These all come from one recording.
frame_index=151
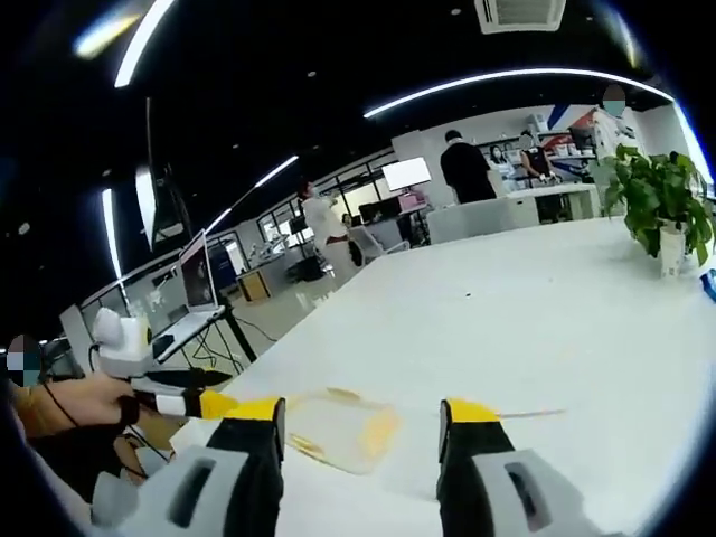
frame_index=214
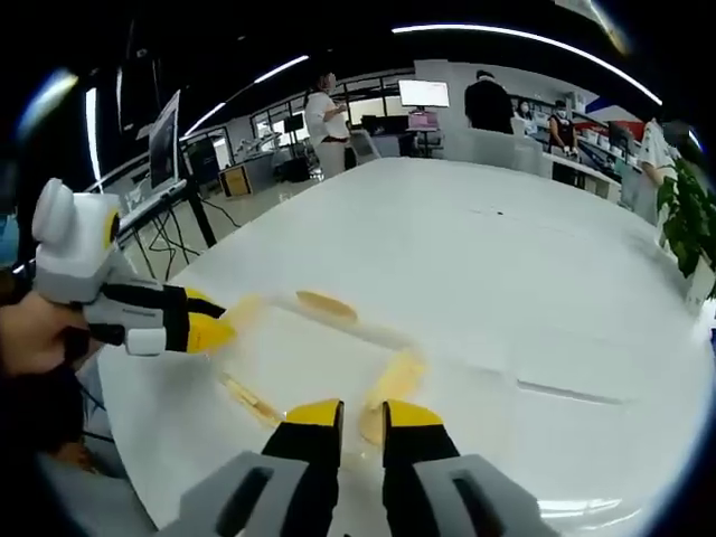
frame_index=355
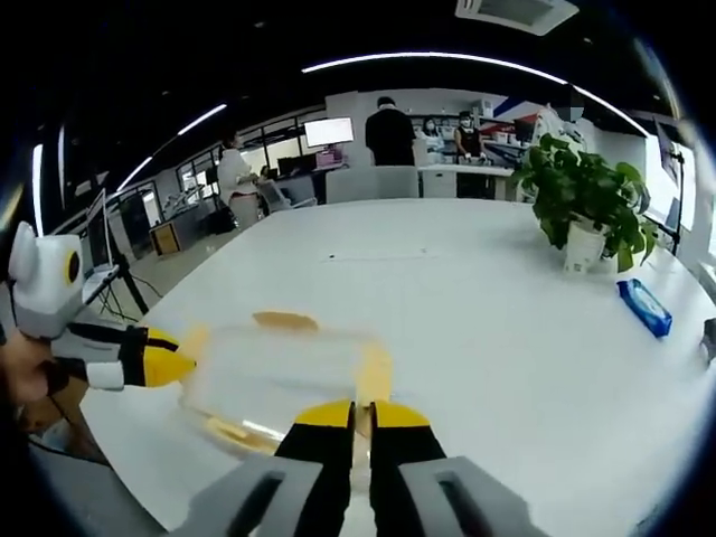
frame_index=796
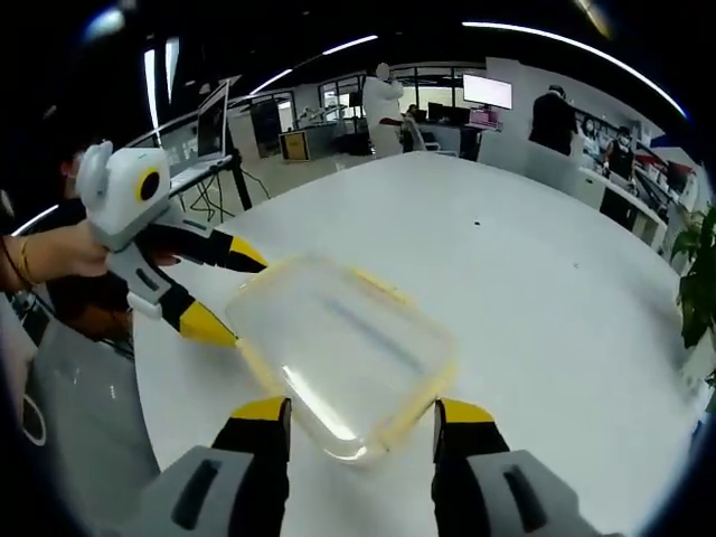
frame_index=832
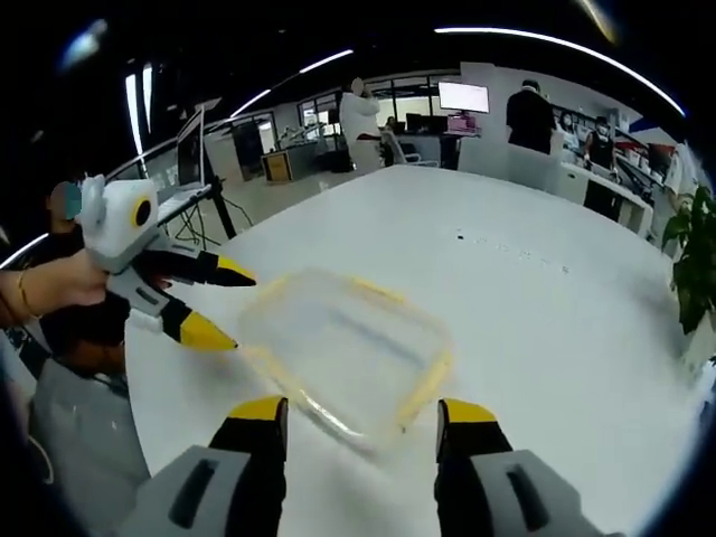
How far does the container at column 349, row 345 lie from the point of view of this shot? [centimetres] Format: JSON {"answer_cm": 24.6}
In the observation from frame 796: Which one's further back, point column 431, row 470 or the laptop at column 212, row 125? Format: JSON {"answer": "laptop at column 212, row 125"}
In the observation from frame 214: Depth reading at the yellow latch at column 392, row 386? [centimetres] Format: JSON {"answer_cm": 14.8}
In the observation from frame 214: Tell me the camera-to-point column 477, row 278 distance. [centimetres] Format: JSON {"answer_cm": 23.0}
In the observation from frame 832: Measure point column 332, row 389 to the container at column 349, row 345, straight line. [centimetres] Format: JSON {"answer_cm": 5.5}
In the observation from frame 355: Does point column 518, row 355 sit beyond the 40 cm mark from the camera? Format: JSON {"answer": false}
